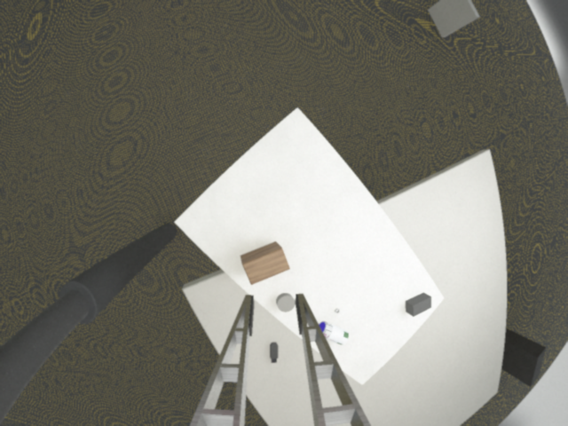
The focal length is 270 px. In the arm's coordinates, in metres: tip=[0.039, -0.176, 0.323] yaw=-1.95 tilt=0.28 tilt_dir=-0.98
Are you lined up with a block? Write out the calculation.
Block: at (264, 263)
Going straight down, the gripper lands at: (241, 224)
Offset right in the picture ≈ 0.031 m
Offset up in the picture ≈ -0.056 m
Picture right, in the arm's axes = (cos(yaw), sin(yaw)) = (cos(-1.95), sin(-1.95)) = (-0.370, -0.929)
Picture up, in the arm's axes = (-sin(yaw), cos(yaw)) = (0.929, -0.370)
Move = offset right × picture right + offset up × picture up = 0.031 × (-0.370, -0.929) + (-0.056) × (0.929, -0.370) = (-0.063, -0.008) m
New position = tip + move = (0.039, -0.176) + (-0.063, -0.008) = (-0.024, -0.184) m
Length of the move = √((-0.063)² + (-0.008)²) = 0.064 m
Lined up (within 0.02 m)? 0.064 ≥ 0.02, so no
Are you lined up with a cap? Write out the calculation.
Cap: at (285, 302)
Going straight down, the gripper lands at: (241, 224)
Offset right in the picture ≈ 0.072 m
Offset up in the picture ≈ -0.146 m
Picture right, in the arm's axes = (cos(yaw), sin(yaw)) = (cos(-1.95), sin(-1.95)) = (-0.370, -0.929)
Picture up, in the arm's axes = (-sin(yaw), cos(yaw)) = (0.929, -0.370)
Move = offset right × picture right + offset up × picture up = 0.072 × (-0.370, -0.929) + (-0.146) × (0.929, -0.370) = (-0.162, -0.013) m
New position = tip + move = (0.039, -0.176) + (-0.162, -0.013) = (-0.123, -0.189) m
Length of the move = √((-0.162)² + (-0.013)²) = 0.163 m
Lined up (within 0.02 m)? 0.163 ≥ 0.02, so no
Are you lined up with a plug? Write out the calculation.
Plug: at (273, 352)
Going straight down, the gripper lands at: (241, 224)
Offset right in the picture ≈ 0.048 m
Offset up in the picture ≈ -0.264 m
Picture right, in the arm's axes = (cos(yaw), sin(yaw)) = (cos(-1.95), sin(-1.95)) = (-0.370, -0.929)
Picture up, in the arm's axes = (-sin(yaw), cos(yaw)) = (0.929, -0.370)
Move = offset right × picture right + offset up × picture up = 0.048 × (-0.370, -0.929) + (-0.264) × (0.929, -0.370) = (-0.263, 0.053) m
New position = tip + move = (0.039, -0.176) + (-0.263, 0.053) = (-0.224, -0.123) m
Length of the move = √((-0.263)² + 0.053²) = 0.268 m
Lined up (within 0.02 m)? 0.268 ≥ 0.02, so no
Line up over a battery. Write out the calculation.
Battery: at (334, 333)
Going straight down, the gripper lands at: (241, 224)
Offset right in the picture ≈ 0.165 m
Offset up in the picture ≈ -0.220 m
Picture right, in the arm's axes = (cos(yaw), sin(yaw)) = (cos(-1.95), sin(-1.95)) = (-0.370, -0.929)
Picture up, in the arm's axes = (-sin(yaw), cos(yaw)) = (0.929, -0.370)
Move = offset right × picture right + offset up × picture up = 0.165 × (-0.370, -0.929) + (-0.220) × (0.929, -0.370) = (-0.265, -0.072) m
New position = tip + move = (0.039, -0.176) + (-0.265, -0.072) = (-0.226, -0.248) m
Length of the move = √((-0.265)² + (-0.072)²) = 0.275 m
Lined up to begin with (within 0.02 m)? 0.275 ≥ 0.02, so no
